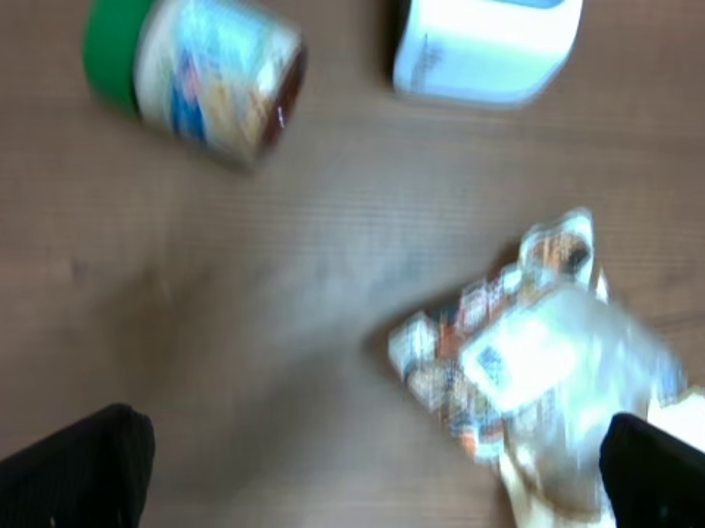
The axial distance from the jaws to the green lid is 159 mm.
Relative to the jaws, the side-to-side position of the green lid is 121 mm to the left.
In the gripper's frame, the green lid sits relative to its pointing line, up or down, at 61 mm up.
